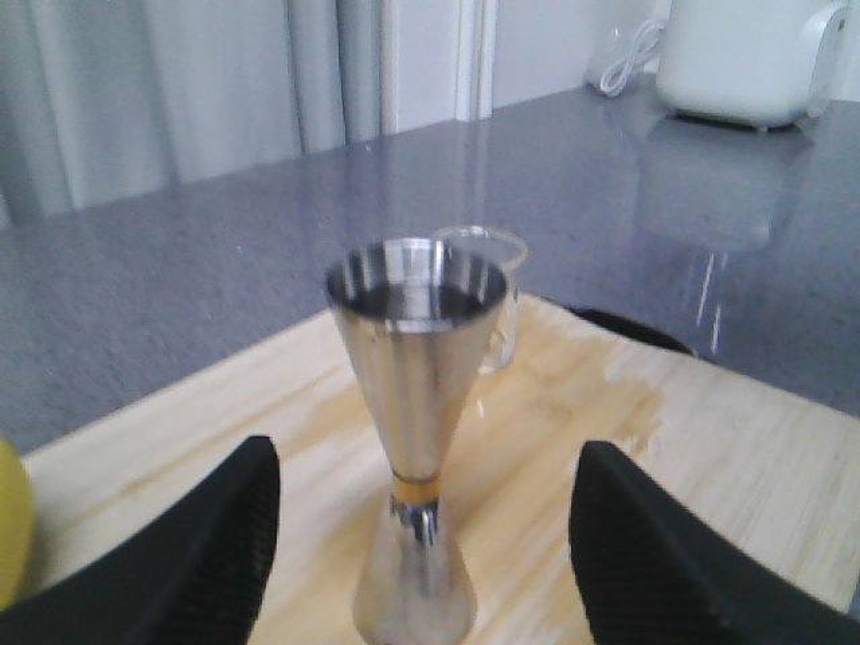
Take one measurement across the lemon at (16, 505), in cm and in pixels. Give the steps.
True size ≈ 4.3 cm
Edges: (16, 453), (16, 591)
Apparent size = 591 − 453 = 138 px
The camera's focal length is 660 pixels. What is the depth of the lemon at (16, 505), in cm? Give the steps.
Distance = focal length × true size ÷ apparent size = 660 × 4.3 ÷ 138 = 20.6 cm
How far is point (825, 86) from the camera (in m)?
0.86
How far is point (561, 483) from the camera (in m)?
0.27
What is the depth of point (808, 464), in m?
0.29
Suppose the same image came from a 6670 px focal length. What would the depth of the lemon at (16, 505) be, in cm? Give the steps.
Distance = focal length × true size ÷ apparent size = 6670 × 4.3 ÷ 138 = 207.8 cm
